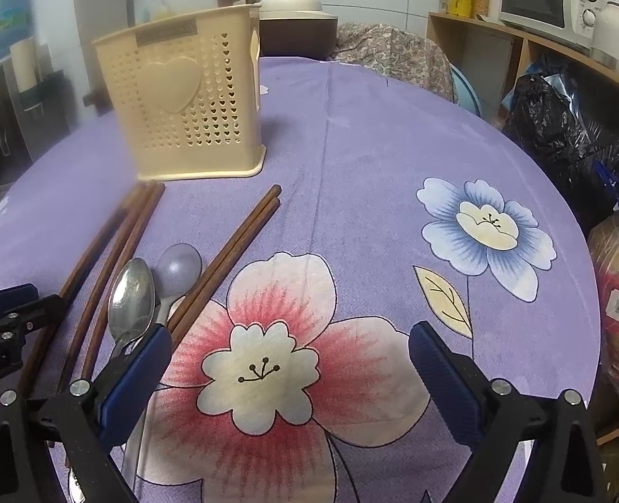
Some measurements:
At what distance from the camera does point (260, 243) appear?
Estimated at 0.203 m.
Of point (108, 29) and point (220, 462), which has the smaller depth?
Point (220, 462) is closest.
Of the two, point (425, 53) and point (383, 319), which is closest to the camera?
Going with point (383, 319).
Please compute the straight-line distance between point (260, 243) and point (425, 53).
Close to 0.800 m.
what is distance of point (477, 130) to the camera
About 0.347 m.
